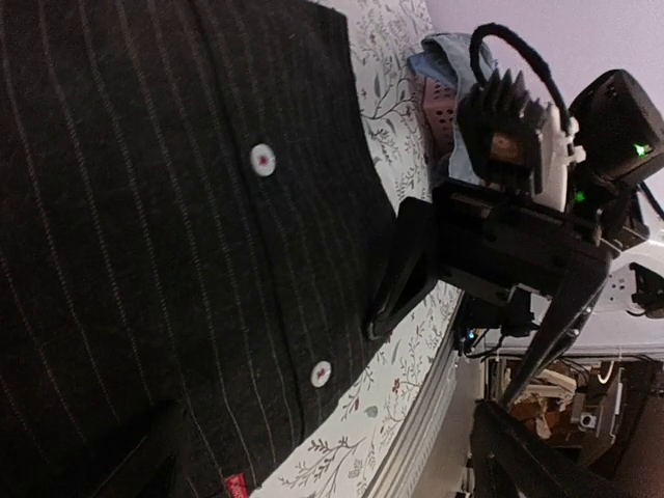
On which side should I place a label so it sits over the black pinstriped shirt at <171, 274>, right or left? left
Turning the picture 90 degrees anticlockwise into portrait, which half would hold the black pinstriped shirt at <171, 274>, the bottom or top? bottom
